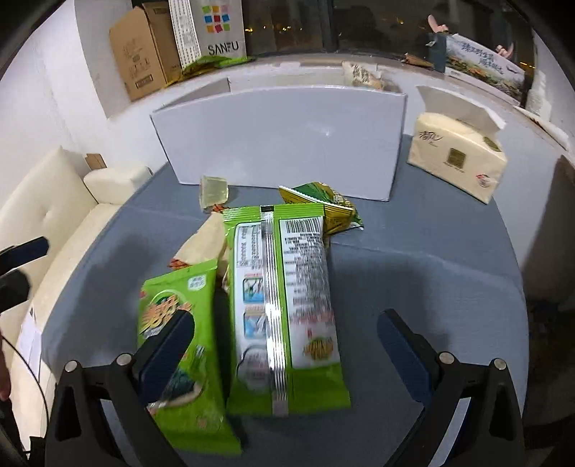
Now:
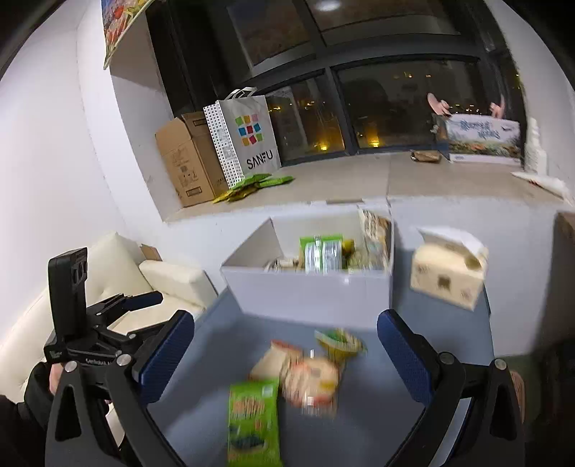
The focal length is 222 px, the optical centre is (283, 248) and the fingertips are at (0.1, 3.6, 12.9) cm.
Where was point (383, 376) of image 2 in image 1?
[383, 258]
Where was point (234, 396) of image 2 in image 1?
[147, 296]
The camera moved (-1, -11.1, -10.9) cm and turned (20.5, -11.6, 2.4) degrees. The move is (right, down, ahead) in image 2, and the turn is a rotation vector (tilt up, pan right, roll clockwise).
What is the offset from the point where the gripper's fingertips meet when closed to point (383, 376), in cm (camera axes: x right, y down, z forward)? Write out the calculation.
Match in image 1: (383, 258)
Lens distortion: too large to triangulate
Estimated depth ≈ 24.5 cm
Right of the camera ≈ 13.8 cm
Down from the camera ≈ 17.6 cm
From the fingertips = (right, down, depth) - fingertips = (13.8, 17.6, 24.5) - (0.1, 3.6, 12.9) = (13.7, 14.0, 11.6) cm
Between the fingers? no
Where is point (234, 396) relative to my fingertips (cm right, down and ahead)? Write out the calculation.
Match in image 1: (147, 296)
Lens distortion: too large to triangulate
Estimated depth ≈ 26.4 cm
Right of the camera ≈ -7.0 cm
Down from the camera ≈ 21.4 cm
From the fingertips = (right, down, depth) - fingertips = (-7.0, 21.4, 26.4) - (0.1, 3.6, 12.9) = (-7.1, 17.8, 13.5) cm
Between the fingers? no
